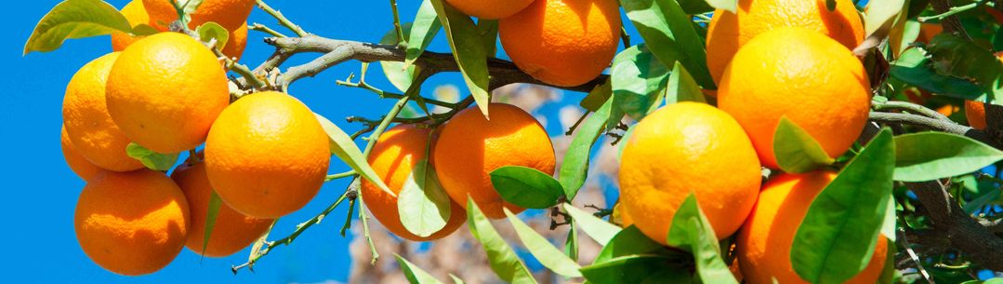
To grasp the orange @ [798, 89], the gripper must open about 7 centimeters.
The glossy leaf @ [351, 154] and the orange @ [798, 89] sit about 25 centimeters from each other.
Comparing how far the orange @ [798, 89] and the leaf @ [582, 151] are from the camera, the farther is the leaf.
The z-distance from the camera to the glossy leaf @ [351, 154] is 86 centimeters.
